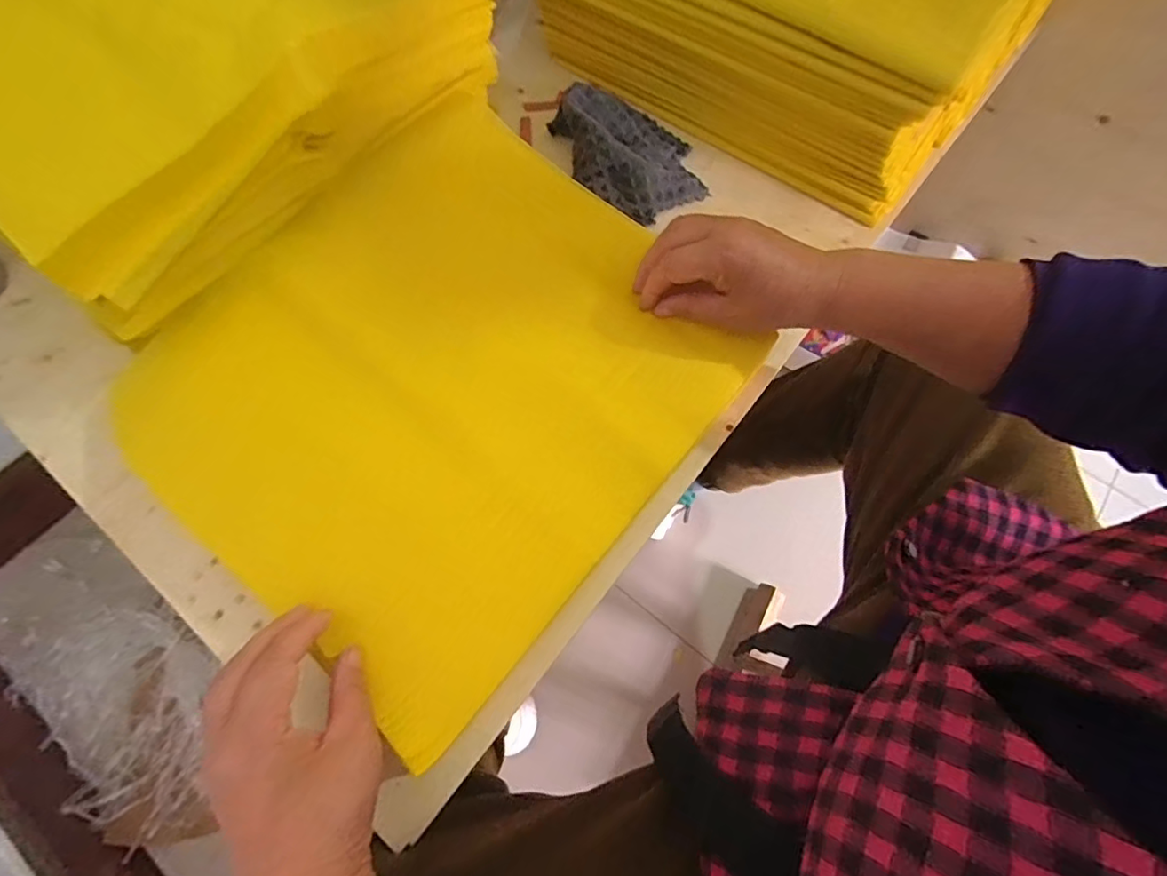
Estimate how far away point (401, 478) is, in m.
0.354
